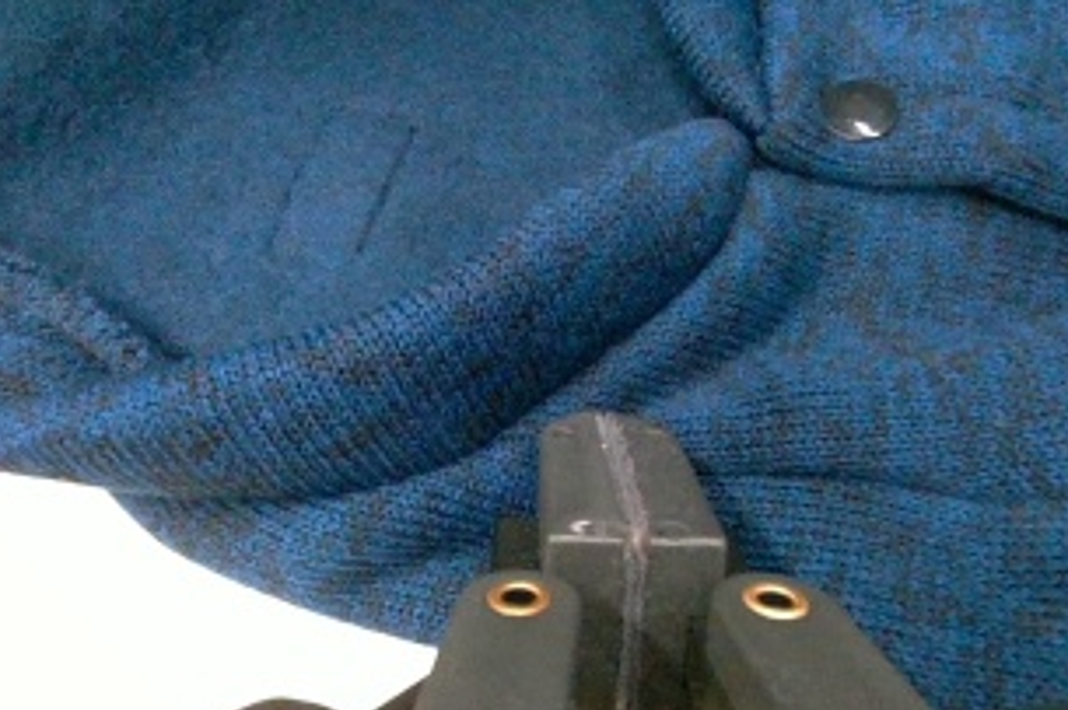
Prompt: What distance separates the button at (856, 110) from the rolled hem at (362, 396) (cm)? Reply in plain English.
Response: Measured in 3D, the distance from the button at (856, 110) to the rolled hem at (362, 396) is 10.3 cm.

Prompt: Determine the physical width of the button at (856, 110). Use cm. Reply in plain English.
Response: The button at (856, 110) is roughly 1.3 cm across.

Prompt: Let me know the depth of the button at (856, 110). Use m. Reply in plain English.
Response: From the viewpoint of this photo, the button at (856, 110) is 0.136 m away.

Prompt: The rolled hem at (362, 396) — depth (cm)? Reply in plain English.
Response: The distance from the camera to the rolled hem at (362, 396) is 10.1 cm.

